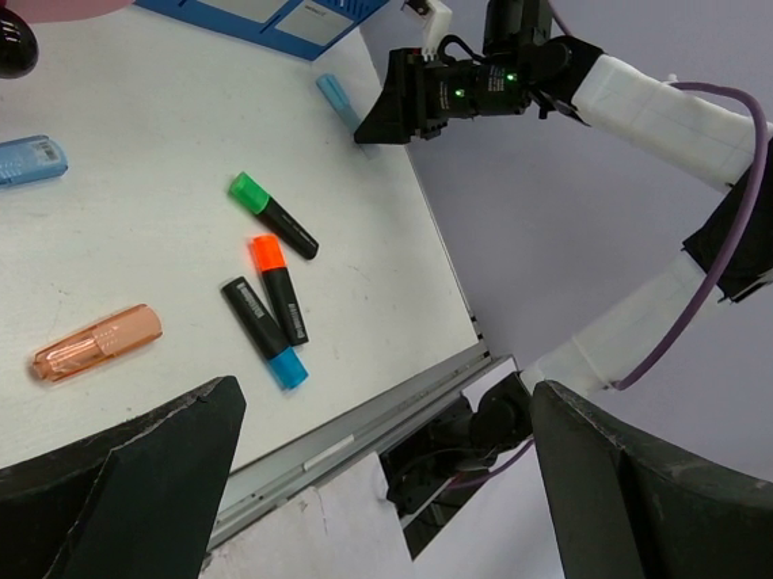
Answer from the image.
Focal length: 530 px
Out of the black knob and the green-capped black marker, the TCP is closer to the black knob.
